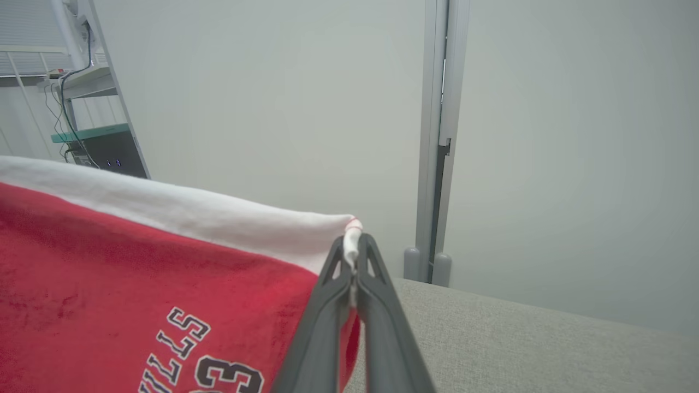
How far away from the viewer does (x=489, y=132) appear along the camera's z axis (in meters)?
0.50

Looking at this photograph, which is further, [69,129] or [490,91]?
[69,129]

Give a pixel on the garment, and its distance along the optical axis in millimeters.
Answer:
(136, 284), 137 millimeters

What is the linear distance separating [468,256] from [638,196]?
0.31 metres

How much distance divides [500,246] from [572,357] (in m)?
0.36

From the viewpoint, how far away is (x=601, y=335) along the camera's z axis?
26.7cm

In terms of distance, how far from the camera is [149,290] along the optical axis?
0.13m

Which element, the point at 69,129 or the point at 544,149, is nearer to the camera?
the point at 544,149

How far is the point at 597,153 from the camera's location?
43.9cm

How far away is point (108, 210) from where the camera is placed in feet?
0.44

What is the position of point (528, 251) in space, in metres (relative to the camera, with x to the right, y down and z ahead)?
(0.373, 0.069, 0.556)

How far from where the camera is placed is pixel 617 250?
0.48m

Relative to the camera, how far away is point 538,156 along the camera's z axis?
478mm

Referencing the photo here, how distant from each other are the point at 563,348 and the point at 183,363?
31.3cm

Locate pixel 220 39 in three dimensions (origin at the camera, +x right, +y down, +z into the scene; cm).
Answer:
(-31.1, -43.8, 64.6)

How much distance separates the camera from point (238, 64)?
0.66 m

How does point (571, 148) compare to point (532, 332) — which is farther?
point (571, 148)

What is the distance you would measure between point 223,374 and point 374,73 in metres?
0.56
